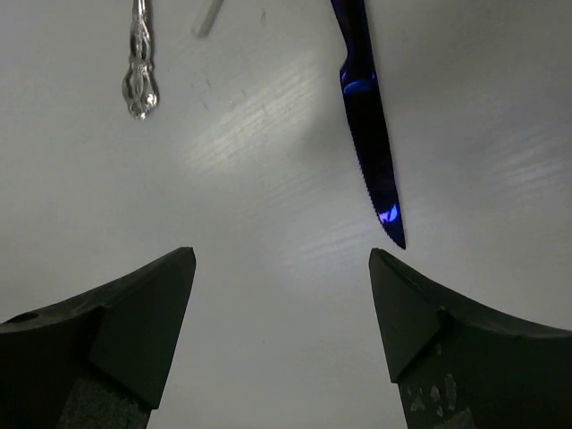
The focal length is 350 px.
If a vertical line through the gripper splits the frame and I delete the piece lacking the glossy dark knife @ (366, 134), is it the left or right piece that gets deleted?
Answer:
Left.
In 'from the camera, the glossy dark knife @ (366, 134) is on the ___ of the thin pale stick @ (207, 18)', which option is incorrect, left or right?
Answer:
Left.
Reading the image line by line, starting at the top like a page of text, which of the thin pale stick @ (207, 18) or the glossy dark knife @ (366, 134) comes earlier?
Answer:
The thin pale stick.
